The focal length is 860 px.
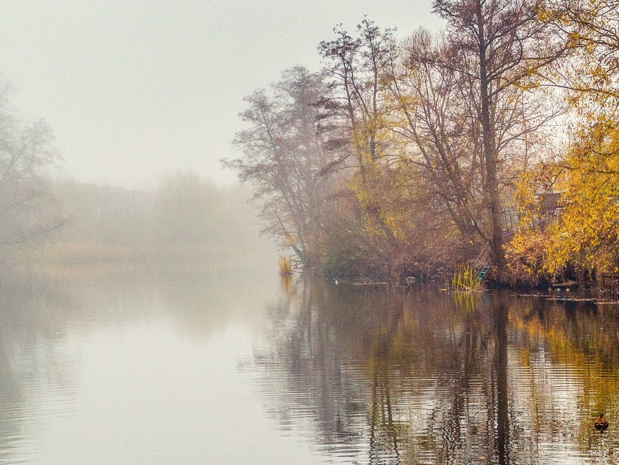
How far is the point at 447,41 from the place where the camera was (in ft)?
107

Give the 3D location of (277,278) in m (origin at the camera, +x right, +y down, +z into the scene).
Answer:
(-2.01, 3.02, 55.75)

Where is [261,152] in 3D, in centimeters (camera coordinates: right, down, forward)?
(-278, -474, 5226)

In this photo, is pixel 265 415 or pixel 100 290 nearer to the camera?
pixel 265 415

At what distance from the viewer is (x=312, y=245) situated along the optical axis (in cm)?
5308

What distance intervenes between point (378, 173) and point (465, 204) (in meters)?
7.15

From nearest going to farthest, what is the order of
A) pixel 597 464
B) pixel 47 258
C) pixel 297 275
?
pixel 597 464 < pixel 297 275 < pixel 47 258

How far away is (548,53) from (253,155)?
26.2 metres

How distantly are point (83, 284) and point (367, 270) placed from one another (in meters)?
15.5

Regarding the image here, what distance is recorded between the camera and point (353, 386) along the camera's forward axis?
13390mm

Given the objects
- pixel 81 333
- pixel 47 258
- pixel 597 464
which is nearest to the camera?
pixel 597 464

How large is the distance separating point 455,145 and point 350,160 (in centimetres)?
2117

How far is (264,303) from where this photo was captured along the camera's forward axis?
33932mm

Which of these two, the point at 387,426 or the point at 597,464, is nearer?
the point at 597,464

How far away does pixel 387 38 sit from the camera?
39746 mm

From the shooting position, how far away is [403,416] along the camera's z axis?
10832 millimetres

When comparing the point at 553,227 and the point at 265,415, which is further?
the point at 553,227

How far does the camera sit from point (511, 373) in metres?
13.7

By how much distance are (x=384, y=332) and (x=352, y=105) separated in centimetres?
2277

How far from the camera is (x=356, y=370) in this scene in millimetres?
15021

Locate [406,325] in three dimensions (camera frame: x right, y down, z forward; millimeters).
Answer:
(2590, 2470, 22500)

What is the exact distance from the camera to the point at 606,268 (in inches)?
1105

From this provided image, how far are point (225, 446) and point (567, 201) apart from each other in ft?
64.7
